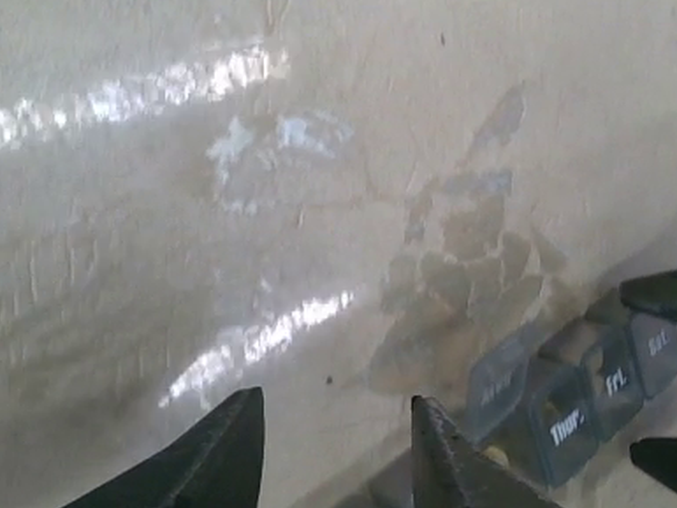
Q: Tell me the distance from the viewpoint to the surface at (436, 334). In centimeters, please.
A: Around 22.9 centimeters.
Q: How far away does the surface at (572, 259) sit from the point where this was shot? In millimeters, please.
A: Looks like 261 millimeters.
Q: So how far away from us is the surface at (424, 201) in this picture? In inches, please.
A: 8.8 inches or so.
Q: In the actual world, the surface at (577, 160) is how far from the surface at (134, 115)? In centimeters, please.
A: They're about 16.5 centimeters apart.
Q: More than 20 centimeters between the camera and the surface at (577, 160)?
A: yes
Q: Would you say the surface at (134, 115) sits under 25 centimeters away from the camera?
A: yes
